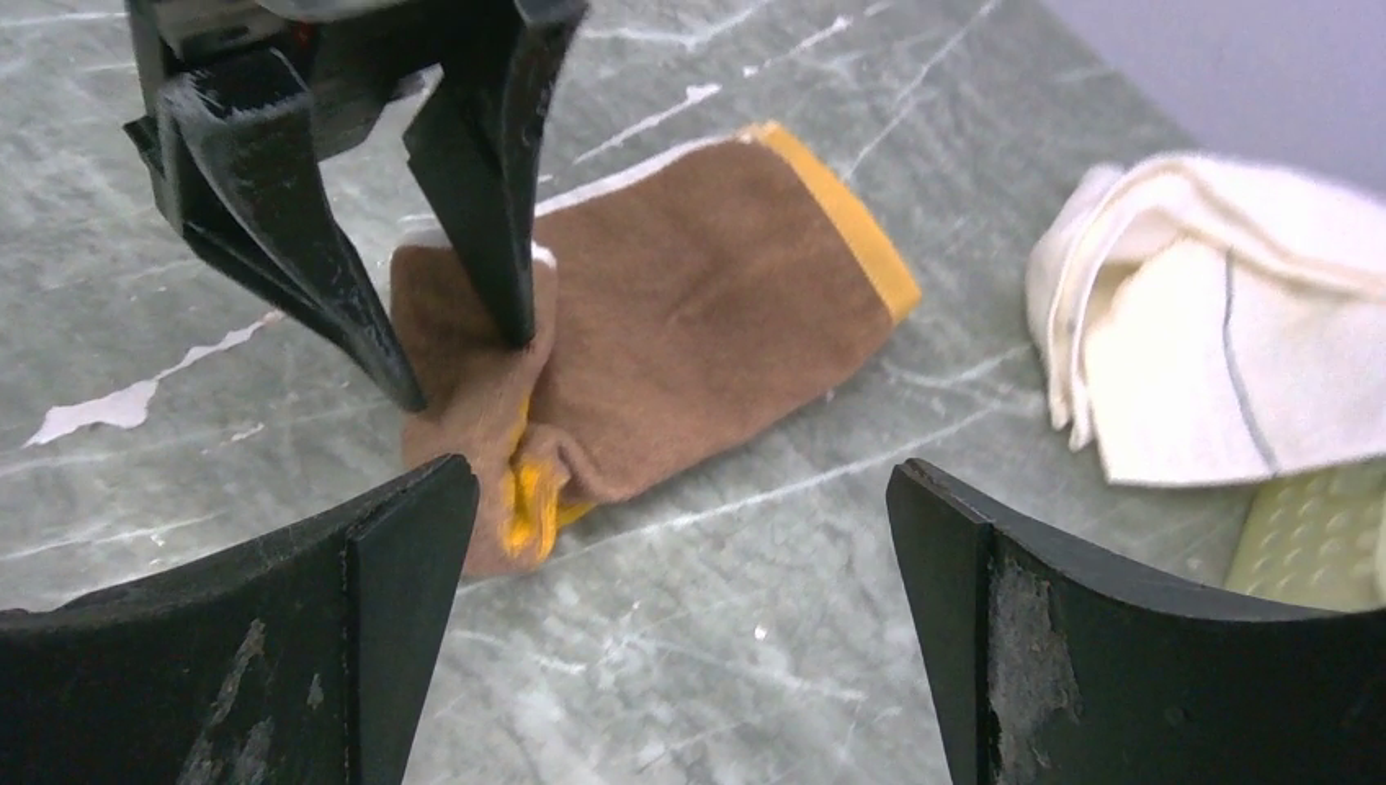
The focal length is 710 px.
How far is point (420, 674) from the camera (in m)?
0.123
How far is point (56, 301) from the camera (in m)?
0.251
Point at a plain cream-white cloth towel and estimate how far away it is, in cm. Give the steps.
Location: (1205, 273)
Opposite edges: (1206, 156), (1206, 484)
Size in the image = 484 - 156 = 328 px
Actual size: about 15.1 cm
Distance from the camera = focal length * actual size / size in the image = 710 * 15.1 / 328 = 32.7 cm
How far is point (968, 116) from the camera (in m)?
0.423
